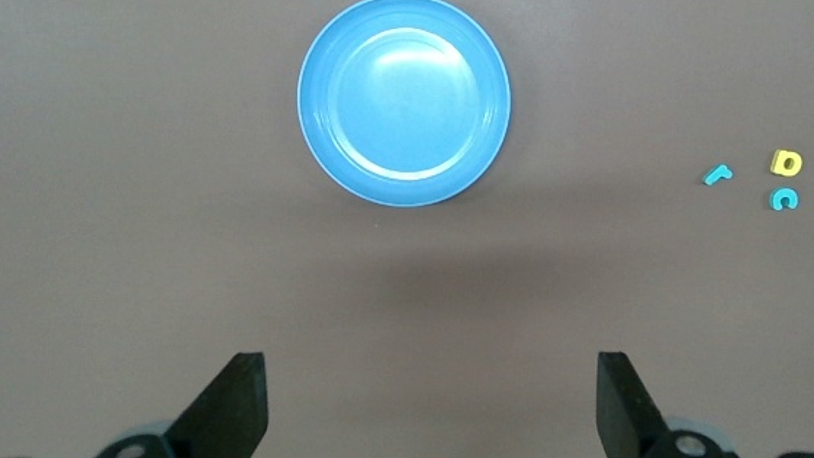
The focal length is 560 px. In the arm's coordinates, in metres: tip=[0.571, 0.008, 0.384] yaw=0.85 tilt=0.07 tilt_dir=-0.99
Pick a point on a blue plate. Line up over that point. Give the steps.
Blue plate: pixel (405, 100)
Spot straight below the gripper: (465, 156)
Error right in the image ≈ -0.057 m
Error up in the image ≈ 0.054 m
Image right, in the arm's axes = (cos(yaw), sin(yaw)) = (cos(0.85), sin(0.85)) = (0.660, 0.751)
Image up, in the arm's axes = (-sin(yaw), cos(yaw)) = (-0.751, 0.660)
Move = error right × image right + error up × image up = -0.057 × (0.660, 0.751) + 0.054 × (-0.751, 0.660) = (-0.078, -0.007) m
Target = tip + move = (0.571, 0.008) + (-0.078, -0.007) = (0.493, 0.001) m
Distance to move = √((-0.078)² + (-0.007)²) = 0.078 m
Lined up already (within 0.02 m)? 0.078 ≥ 0.02, so no
